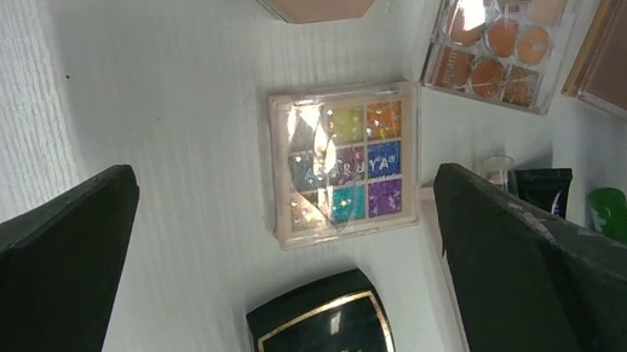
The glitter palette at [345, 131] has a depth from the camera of 24 cm.
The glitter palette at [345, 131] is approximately 7 cm in width.
